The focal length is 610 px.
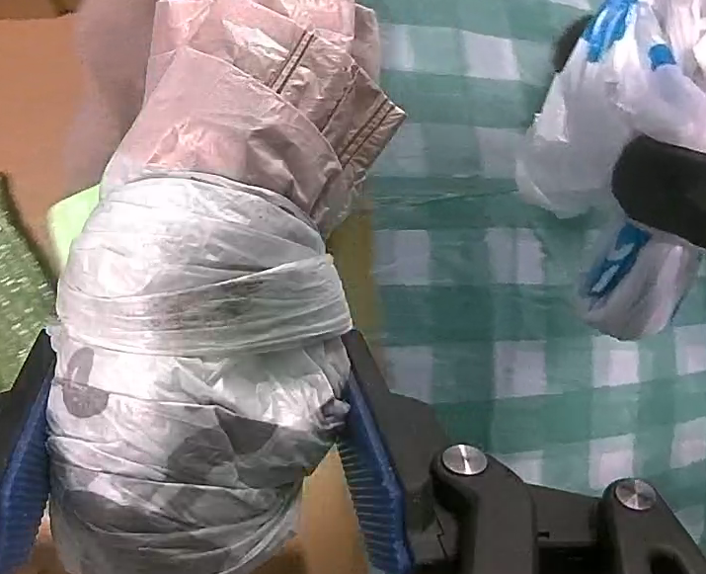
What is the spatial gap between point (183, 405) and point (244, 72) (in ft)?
0.17

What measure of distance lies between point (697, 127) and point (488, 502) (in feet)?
0.29

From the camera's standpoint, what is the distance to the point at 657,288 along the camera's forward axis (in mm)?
137

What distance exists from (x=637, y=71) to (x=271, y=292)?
0.09 meters

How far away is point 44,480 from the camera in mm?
84

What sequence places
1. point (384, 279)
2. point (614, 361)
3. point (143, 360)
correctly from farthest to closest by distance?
1. point (614, 361)
2. point (384, 279)
3. point (143, 360)

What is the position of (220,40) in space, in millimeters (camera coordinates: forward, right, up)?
(94, -21, 41)

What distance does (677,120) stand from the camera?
11.3 centimetres

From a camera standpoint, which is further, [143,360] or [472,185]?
[472,185]

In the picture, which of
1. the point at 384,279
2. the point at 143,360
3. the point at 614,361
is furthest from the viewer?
the point at 614,361

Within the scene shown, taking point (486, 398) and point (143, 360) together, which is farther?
point (486, 398)

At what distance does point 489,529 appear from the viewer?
7.5 centimetres

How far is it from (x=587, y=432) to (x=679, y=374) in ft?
0.27

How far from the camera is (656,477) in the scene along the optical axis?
339mm

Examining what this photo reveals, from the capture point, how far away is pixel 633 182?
4.88 inches

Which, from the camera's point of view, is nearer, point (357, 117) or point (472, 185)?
point (357, 117)

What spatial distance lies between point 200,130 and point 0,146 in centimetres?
23.7

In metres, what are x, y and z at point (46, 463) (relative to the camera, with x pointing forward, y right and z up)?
(0.086, -0.047, -0.030)

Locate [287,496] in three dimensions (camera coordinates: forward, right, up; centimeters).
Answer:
(9.6, -0.9, -3.5)

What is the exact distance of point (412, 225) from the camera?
31.2 cm

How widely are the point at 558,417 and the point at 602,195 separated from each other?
221 millimetres

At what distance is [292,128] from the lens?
9.1 cm

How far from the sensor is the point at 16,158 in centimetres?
26.4
